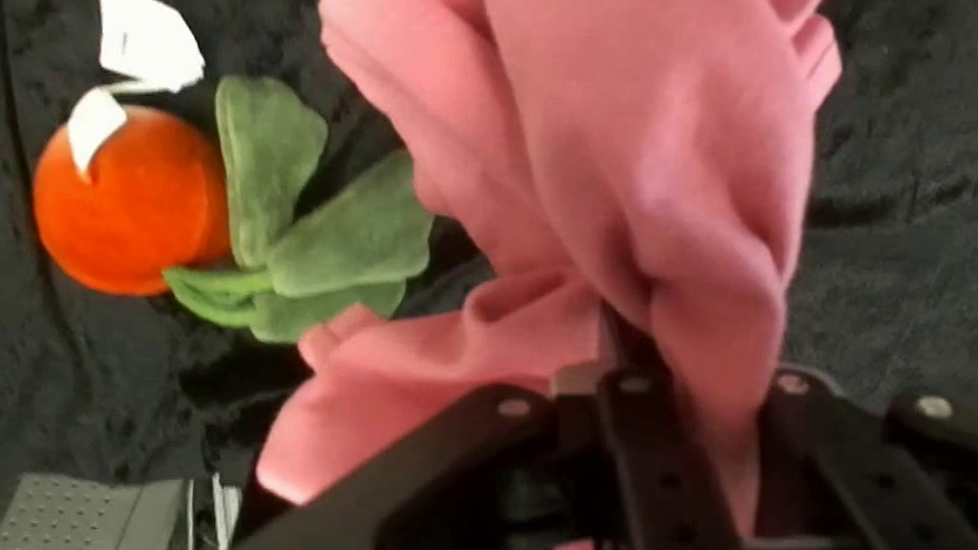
- Ignore everything else; how wide is the red plush ball?
A. 7.1 cm
B. 4.1 cm
- A
- Farther one, the pink cloth or the red plush ball?
A. the red plush ball
B. the pink cloth
- A
